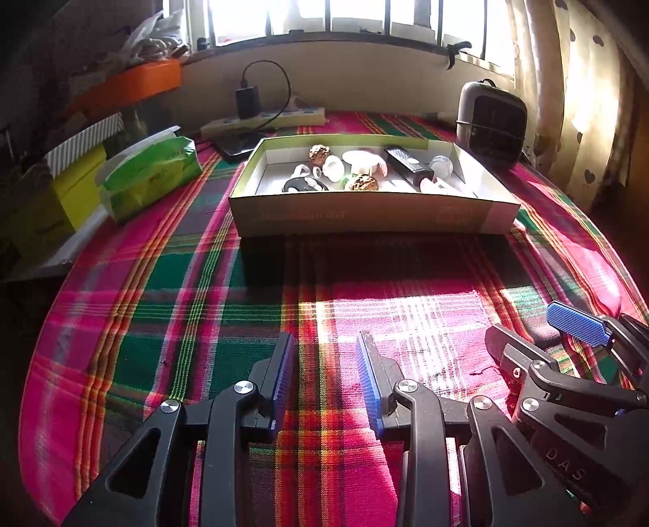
Prompt: Which is closer: the spot at pixel column 257, row 129, the spot at pixel column 220, row 398?
A. the spot at pixel column 257, row 129
B. the spot at pixel column 220, row 398
Response: B. the spot at pixel column 220, row 398

Prompt: How far does the spot at pixel column 127, row 200 sit from the spot at pixel column 170, row 392?
A. 0.23 meters
B. 0.50 meters
Response: A. 0.23 meters

Prompt: please estimate depth for the spot at pixel column 170, row 392
A. 0.11 meters
B. 0.05 meters
Response: A. 0.11 meters

Prompt: From the camera's point of view, is the spot at pixel column 392, row 103 or the spot at pixel column 215, row 296 farther away?
A. the spot at pixel column 215, row 296
B. the spot at pixel column 392, row 103
Response: B. the spot at pixel column 392, row 103

Prompt: Find the depth of the spot at pixel column 258, row 79.
A. 1.11 meters
B. 0.44 meters
C. 0.70 meters
Response: B. 0.44 meters

Prompt: From this vantage point, how far off is the spot at pixel column 127, row 200?
A. 0.21 meters
B. 0.38 meters
Response: A. 0.21 meters

